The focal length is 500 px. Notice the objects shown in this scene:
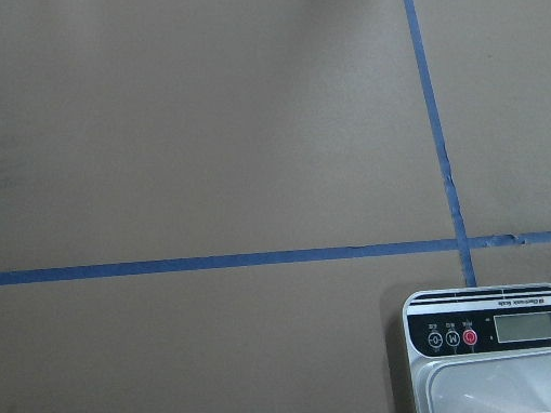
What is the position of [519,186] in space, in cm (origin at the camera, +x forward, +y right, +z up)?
(47.5, 22.6, 1.9)

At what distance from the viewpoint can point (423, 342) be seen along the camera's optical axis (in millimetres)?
400

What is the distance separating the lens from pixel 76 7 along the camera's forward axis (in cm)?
45.4

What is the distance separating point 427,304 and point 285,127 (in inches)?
7.62

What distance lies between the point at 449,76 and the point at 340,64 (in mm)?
109

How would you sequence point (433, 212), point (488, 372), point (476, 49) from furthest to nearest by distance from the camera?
point (476, 49) > point (433, 212) > point (488, 372)

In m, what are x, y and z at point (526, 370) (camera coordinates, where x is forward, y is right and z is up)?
(0.395, 0.194, -0.127)

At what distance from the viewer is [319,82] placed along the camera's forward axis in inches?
18.59

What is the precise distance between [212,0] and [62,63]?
151mm

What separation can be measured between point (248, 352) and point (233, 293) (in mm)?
48

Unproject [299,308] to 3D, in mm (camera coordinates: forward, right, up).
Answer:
(411, 19, -83)

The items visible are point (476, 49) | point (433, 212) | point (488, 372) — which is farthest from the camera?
point (476, 49)

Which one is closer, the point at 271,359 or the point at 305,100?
the point at 271,359

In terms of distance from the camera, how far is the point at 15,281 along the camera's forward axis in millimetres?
381

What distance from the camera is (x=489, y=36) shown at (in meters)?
0.52

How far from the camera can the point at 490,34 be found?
1.702ft

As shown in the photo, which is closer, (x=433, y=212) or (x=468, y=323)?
(x=468, y=323)

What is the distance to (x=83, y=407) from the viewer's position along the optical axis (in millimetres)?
365

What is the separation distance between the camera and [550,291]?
0.43 m

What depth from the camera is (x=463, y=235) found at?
0.45m

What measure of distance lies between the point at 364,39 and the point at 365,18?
24 millimetres

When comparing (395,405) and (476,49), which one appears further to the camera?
(476,49)

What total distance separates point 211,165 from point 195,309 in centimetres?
12.3
